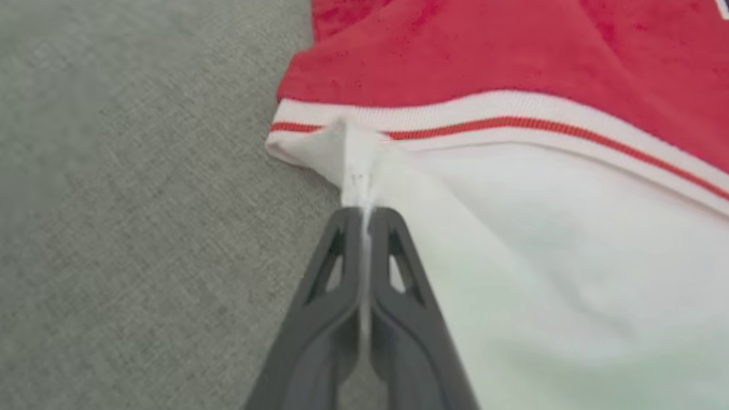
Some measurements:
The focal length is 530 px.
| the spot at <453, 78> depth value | 0.140 m |
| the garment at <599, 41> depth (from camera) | 0.134 m |
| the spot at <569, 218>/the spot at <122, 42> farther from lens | The spot at <122, 42> |
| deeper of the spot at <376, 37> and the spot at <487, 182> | The spot at <376, 37> |
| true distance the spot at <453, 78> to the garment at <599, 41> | 0.039 m |
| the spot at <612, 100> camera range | 0.123 m |
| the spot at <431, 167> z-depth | 0.124 m |
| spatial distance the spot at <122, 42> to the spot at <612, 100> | 0.157 m |
